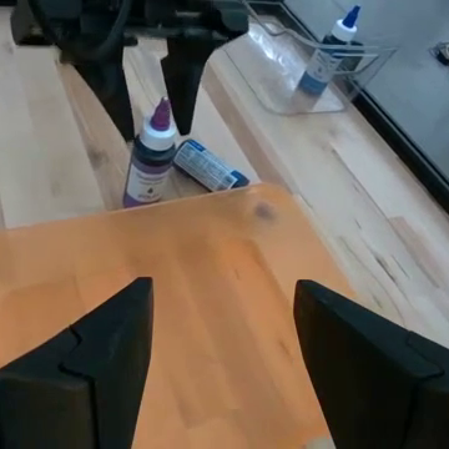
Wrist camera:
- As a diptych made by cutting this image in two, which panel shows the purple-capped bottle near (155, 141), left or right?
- Left.
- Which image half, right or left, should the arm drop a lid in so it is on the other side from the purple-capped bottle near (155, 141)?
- Right.
